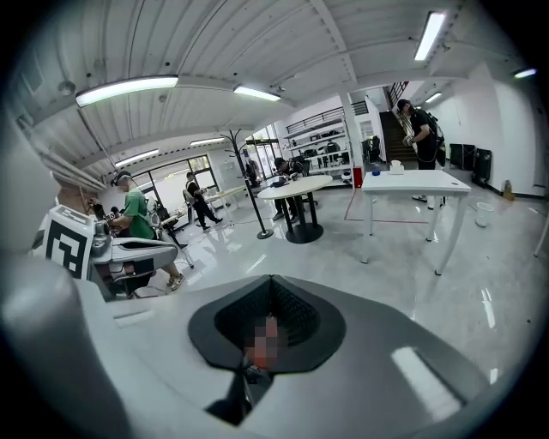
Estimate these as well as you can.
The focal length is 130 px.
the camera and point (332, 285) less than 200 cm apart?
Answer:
Yes.
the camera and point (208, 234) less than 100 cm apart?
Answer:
No.
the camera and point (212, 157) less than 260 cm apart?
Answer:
No.
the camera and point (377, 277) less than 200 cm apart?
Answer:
Yes.
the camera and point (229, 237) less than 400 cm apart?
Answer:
Yes.
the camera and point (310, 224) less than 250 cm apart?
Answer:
Yes.
